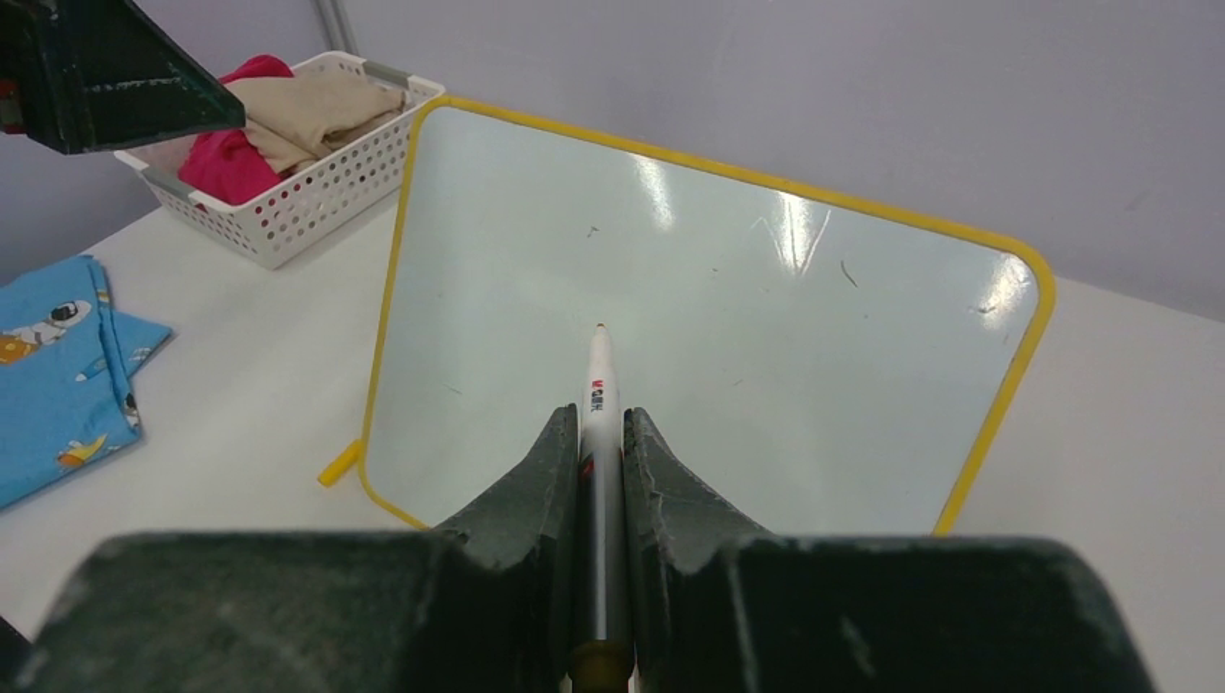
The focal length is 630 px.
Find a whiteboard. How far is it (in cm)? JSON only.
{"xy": [724, 276], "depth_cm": 30.7}
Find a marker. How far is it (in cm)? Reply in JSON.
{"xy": [600, 378], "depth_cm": 17.2}
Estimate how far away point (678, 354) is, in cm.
32.3
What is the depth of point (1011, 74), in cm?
54.4
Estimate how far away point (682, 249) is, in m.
0.315
